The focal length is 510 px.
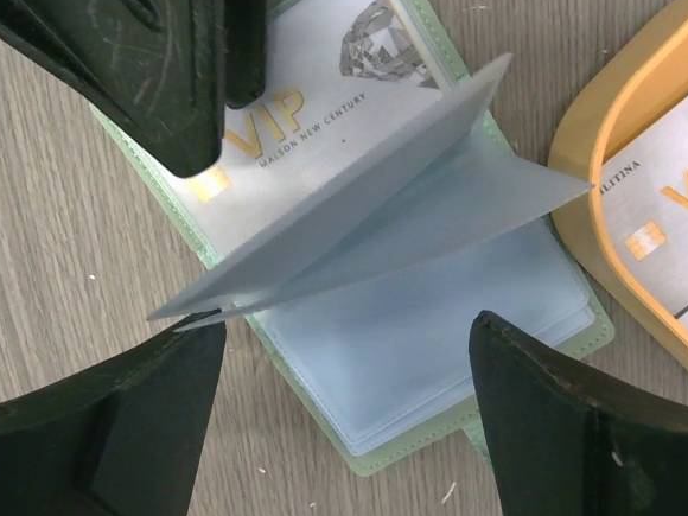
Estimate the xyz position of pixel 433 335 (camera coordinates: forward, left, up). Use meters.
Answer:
(0.165, -0.029, -0.025)

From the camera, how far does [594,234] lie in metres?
0.126

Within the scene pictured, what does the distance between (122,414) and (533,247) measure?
0.129m

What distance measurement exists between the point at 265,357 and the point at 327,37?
0.351 ft

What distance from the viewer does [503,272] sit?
162mm

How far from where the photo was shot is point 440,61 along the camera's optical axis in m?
0.154

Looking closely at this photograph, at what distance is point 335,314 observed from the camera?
6.51 inches

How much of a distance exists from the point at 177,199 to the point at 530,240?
0.113m

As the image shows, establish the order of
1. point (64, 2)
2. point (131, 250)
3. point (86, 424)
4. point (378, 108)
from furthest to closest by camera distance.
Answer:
1. point (131, 250)
2. point (378, 108)
3. point (64, 2)
4. point (86, 424)

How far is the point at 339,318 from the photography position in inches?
6.52

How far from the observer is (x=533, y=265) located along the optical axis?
0.164 m

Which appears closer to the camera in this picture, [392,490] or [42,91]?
[42,91]

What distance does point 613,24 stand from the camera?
6.10 inches

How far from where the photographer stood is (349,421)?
0.172 meters

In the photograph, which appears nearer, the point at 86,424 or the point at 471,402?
the point at 86,424

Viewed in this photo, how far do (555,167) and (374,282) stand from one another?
0.064 m

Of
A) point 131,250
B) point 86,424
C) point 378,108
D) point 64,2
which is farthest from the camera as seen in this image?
point 131,250

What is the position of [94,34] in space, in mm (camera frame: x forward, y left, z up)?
(100, 48, 43)

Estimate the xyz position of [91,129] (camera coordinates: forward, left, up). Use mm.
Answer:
(167, 82, 42)

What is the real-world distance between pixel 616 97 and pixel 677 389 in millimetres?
117

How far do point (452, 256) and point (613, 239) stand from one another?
0.163 feet

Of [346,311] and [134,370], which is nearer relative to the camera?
[134,370]

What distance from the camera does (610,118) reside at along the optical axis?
0.119 metres
